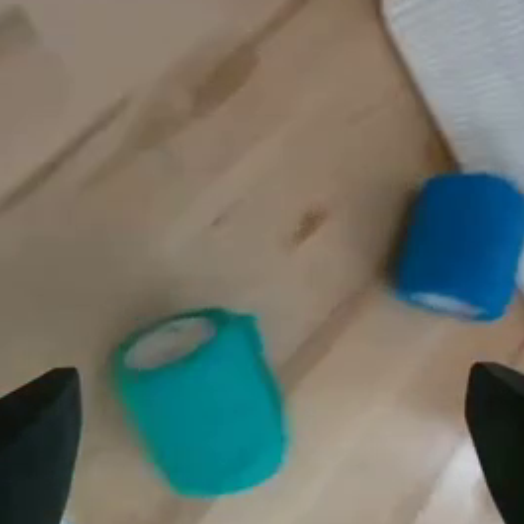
From the lens, the blue roll located at (473,210) is about 26.1 centimetres away.
The direct distance between the small green roll located at (200,392) and the blue roll located at (473,210) works out to 13.9 centimetres.
The real width of the small green roll located at (200,392) is roughly 4.8 centimetres.
